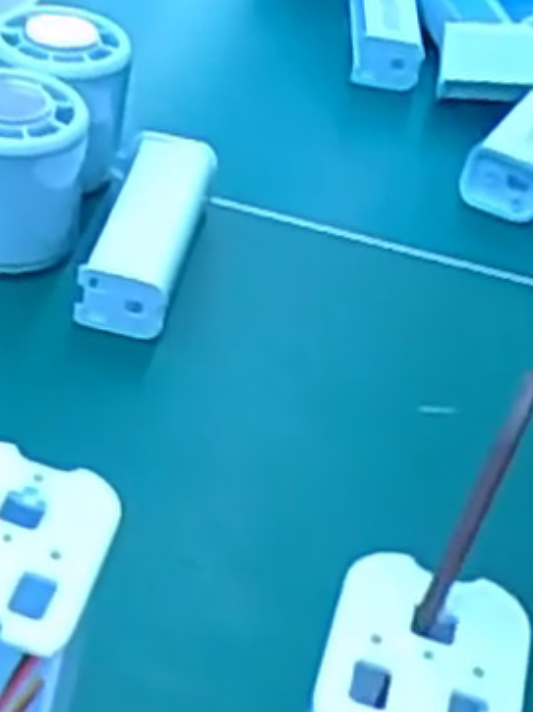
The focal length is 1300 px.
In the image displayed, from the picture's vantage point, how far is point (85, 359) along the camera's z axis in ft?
1.595

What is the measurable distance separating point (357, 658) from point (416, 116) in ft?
1.806

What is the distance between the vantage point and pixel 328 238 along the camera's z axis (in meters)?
0.564

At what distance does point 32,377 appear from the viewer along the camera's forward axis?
0.476 meters

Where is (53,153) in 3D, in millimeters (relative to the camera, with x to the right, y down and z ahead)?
(-78, -73, 479)

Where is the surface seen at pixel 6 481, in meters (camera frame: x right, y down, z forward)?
(-0.036, 0.017, 0.179)

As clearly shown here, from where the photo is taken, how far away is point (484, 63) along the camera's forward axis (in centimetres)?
65.9

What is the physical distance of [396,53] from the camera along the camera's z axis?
2.228 feet

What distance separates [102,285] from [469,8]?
1.213 feet

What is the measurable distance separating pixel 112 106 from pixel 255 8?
0.246m

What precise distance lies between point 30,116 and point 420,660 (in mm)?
352

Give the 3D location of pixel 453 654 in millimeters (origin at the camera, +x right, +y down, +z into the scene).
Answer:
(25, 39, 172)

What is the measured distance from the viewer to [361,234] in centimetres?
57.7

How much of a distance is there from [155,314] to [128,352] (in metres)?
0.019

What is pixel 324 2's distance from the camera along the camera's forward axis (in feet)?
2.537

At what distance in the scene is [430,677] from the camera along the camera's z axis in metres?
0.169

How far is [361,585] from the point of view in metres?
0.179
